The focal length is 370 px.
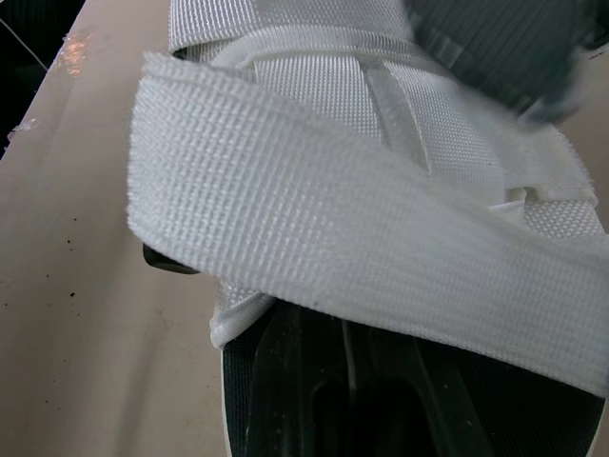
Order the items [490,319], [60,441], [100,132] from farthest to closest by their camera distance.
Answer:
[100,132] → [60,441] → [490,319]

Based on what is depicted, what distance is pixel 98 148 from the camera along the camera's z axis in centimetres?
18.7

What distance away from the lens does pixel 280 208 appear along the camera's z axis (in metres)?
0.055

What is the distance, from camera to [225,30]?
0.082m

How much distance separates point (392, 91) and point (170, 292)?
0.097 m

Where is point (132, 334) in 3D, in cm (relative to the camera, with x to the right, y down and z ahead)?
(-5.6, 3.5, 12.4)

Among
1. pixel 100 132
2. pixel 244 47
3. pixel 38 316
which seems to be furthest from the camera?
pixel 100 132

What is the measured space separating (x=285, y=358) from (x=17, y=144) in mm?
221

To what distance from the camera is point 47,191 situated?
0.573 ft

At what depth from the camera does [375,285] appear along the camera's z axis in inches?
2.20

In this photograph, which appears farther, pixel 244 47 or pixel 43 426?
pixel 43 426

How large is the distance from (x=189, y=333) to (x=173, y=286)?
2.0 cm

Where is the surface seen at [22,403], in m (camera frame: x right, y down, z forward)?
(-0.086, 0.054, 0.117)

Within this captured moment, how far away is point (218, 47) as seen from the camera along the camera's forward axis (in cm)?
8.2

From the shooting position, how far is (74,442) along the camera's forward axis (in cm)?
10.7

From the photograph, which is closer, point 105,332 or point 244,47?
point 244,47

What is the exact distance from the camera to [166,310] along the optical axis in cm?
12.7

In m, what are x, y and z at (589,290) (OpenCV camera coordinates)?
(0.050, 0.011, 0.064)

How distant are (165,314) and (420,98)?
10.2 cm

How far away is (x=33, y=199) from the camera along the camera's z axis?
6.82 inches

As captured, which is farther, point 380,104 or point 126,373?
point 126,373

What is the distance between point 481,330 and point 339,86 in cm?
5.4
